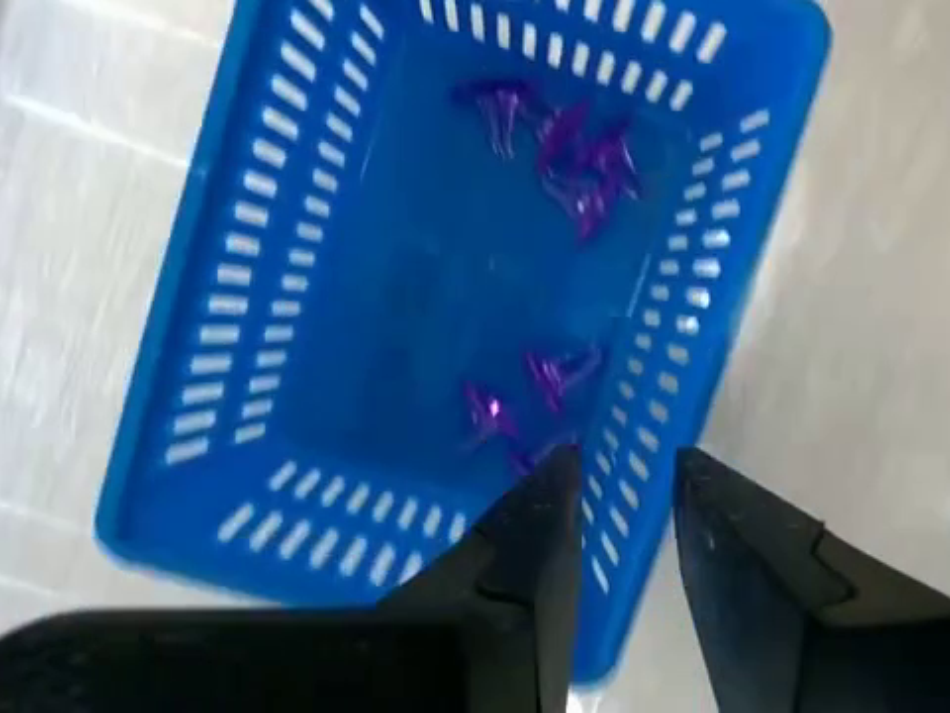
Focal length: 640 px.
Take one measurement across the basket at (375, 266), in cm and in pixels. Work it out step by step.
Actual size ≈ 11.4 cm
Edge pixels: (182, 201), (725, 354)
Size in pixels = √((725 − 182)² + (354 − 201)²) = 564 px
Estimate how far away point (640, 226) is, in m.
0.18
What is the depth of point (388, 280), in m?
0.18
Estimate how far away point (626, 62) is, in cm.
16.2
